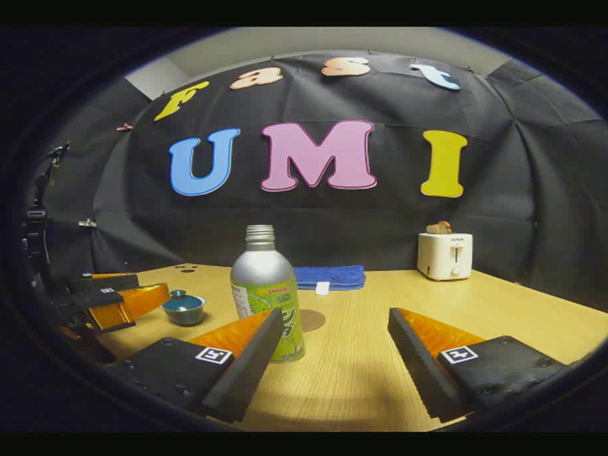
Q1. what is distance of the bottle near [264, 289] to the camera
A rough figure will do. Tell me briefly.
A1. The bottle near [264, 289] is at a depth of 18 cm.

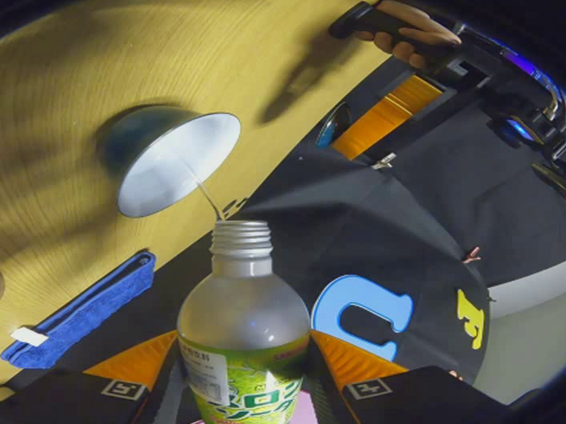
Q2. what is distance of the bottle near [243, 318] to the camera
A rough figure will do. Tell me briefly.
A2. The bottle near [243, 318] is at a depth of 9 cm.

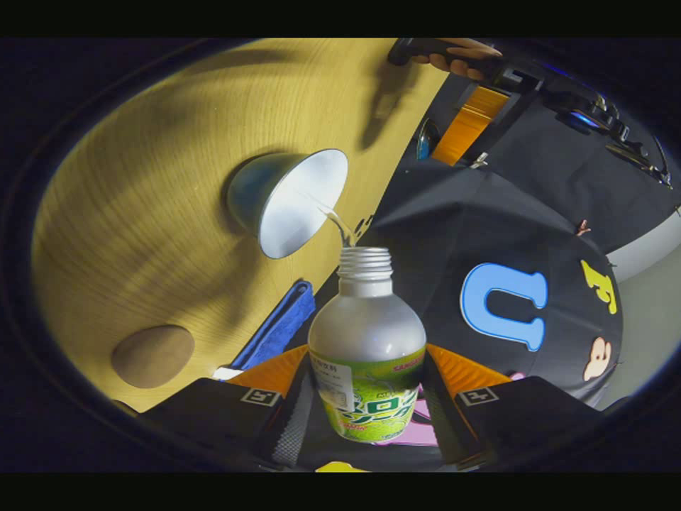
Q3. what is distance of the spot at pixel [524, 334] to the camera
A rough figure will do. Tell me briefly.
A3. The spot at pixel [524, 334] is at a depth of 43 cm.

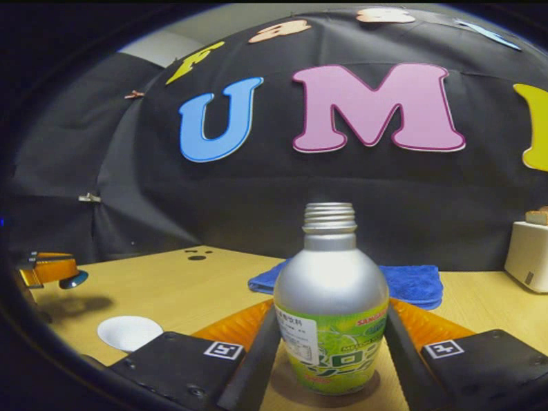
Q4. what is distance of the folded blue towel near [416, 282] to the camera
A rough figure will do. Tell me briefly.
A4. The folded blue towel near [416, 282] is at a depth of 31 cm.

